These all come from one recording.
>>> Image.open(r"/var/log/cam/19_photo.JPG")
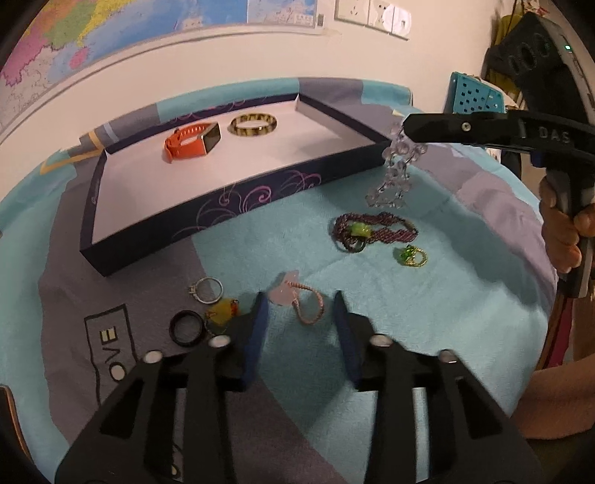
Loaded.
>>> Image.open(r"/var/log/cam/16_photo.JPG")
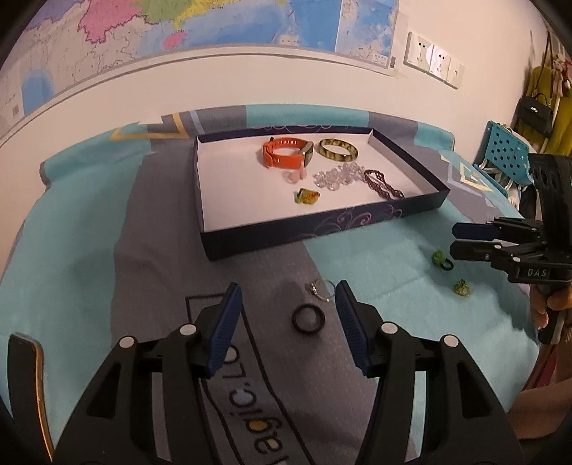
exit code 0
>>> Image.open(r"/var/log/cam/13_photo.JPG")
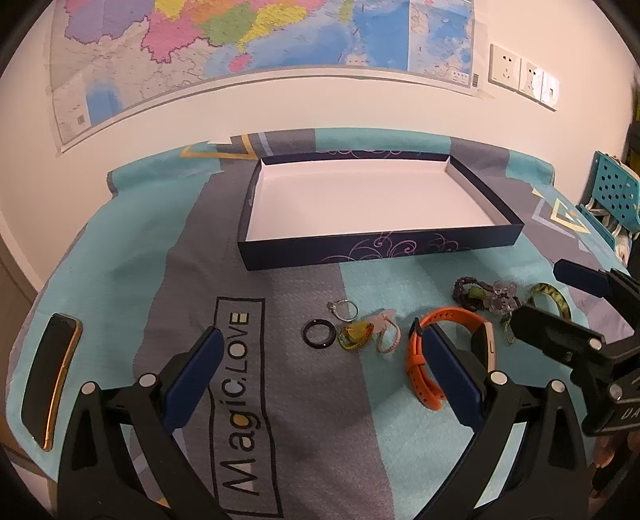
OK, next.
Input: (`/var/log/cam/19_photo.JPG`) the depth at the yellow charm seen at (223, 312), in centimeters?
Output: 11.2 cm or so.
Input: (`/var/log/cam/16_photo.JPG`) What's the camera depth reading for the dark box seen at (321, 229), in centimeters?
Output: Depth: 18.6 cm.
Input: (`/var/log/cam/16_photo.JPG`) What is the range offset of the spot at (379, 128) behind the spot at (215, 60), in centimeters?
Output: The spot at (379, 128) sits 16.3 cm further back.
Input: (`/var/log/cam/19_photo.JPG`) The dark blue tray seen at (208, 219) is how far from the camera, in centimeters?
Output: I'd say 15.6 cm.
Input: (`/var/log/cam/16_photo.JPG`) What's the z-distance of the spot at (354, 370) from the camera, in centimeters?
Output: Roughly 11.6 cm.
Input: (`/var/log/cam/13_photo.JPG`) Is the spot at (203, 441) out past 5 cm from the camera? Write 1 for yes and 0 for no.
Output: 1
